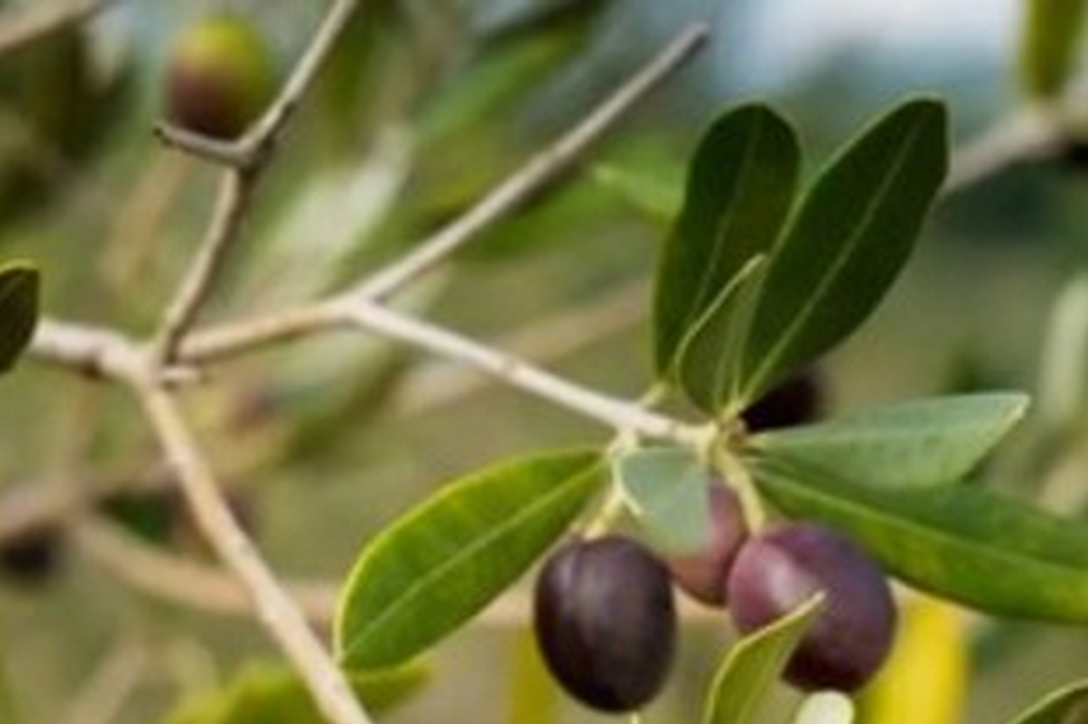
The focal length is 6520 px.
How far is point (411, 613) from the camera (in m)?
0.677
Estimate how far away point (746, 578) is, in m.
0.656
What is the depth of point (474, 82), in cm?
101.6
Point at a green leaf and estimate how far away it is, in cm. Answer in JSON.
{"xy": [991, 547], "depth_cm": 70.7}
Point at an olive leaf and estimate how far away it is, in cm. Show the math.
Position in the image: (456, 554)
Edge pixels: (337, 648), (599, 452)
Apparent span = √((599 − 337)² + (648 − 452)²) = 327 px
Actual span ≈ 3.4 cm
Depth = focal length × actual span / apparent span = 6520 × 3.4 / 327 = 67.8 cm
